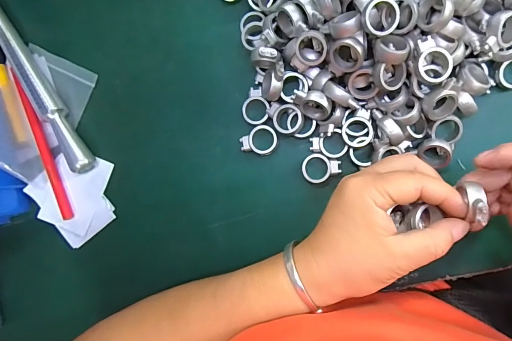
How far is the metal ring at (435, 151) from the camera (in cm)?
27.8
